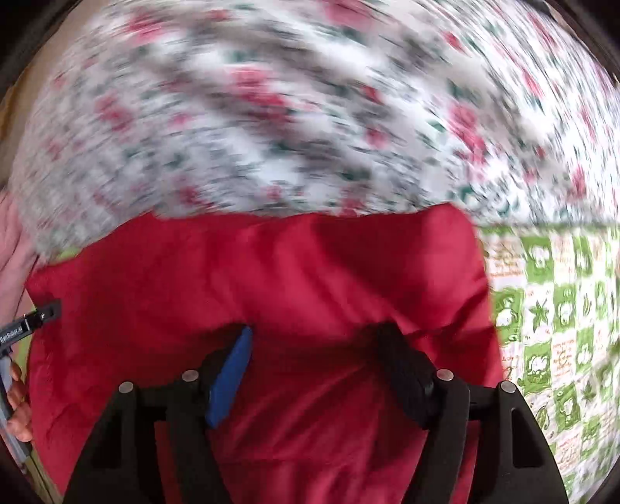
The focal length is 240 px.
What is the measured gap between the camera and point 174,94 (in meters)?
0.121

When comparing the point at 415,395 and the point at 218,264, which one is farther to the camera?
the point at 218,264

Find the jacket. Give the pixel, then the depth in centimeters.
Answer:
[271,271], 11.2 centimeters

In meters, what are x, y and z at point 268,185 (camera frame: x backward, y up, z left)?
(-0.185, 0.065, 0.037)

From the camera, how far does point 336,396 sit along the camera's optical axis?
0.301 feet

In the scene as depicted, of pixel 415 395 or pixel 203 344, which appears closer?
pixel 415 395

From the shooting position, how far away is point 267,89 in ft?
0.402

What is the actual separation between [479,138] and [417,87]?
0.061 meters

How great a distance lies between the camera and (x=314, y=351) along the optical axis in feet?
0.366

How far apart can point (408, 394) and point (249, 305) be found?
0.269 feet

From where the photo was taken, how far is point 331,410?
3.44 inches

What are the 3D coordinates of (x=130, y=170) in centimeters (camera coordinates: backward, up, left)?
(-16.7, 9.2, 18.0)

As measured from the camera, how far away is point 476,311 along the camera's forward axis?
0.105m

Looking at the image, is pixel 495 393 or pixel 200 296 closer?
pixel 495 393

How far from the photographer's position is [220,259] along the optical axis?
116mm

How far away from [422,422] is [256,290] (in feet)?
0.300

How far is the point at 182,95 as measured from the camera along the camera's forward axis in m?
0.122

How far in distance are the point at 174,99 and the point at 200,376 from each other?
0.185m
